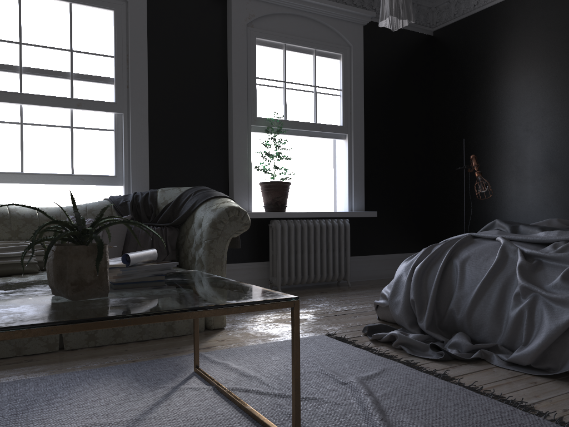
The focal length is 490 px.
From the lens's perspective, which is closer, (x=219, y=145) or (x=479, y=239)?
(x=479, y=239)

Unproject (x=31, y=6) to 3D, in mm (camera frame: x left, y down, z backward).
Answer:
(2318, -1990, -4522)

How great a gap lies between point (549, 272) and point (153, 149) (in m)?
3.87

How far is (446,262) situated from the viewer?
347cm

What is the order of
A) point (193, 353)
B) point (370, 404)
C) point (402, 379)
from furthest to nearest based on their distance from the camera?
point (193, 353), point (402, 379), point (370, 404)

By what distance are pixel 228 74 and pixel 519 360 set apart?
165 inches

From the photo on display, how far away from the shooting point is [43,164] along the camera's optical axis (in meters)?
4.63

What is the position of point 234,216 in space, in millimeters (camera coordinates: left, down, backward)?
(384, -52, -3804)

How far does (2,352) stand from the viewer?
9.88ft

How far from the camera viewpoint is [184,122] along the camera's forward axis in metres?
5.33

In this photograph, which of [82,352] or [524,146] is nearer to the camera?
[82,352]

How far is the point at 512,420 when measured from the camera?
2028mm

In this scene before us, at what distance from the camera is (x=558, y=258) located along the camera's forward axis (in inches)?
111

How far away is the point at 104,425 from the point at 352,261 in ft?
15.5

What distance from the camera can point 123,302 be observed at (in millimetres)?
1691

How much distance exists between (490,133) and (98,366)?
547cm

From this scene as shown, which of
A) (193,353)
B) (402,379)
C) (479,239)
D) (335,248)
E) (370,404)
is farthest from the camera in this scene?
(335,248)

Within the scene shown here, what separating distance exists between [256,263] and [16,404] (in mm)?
3641

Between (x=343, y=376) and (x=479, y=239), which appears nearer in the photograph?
(x=343, y=376)

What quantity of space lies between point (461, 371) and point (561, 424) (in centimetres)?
71

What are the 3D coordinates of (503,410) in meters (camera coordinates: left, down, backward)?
(-0.95, 0.81, -2.14)

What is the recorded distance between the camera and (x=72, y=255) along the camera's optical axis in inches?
67.4

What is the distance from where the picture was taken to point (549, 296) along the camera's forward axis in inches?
105
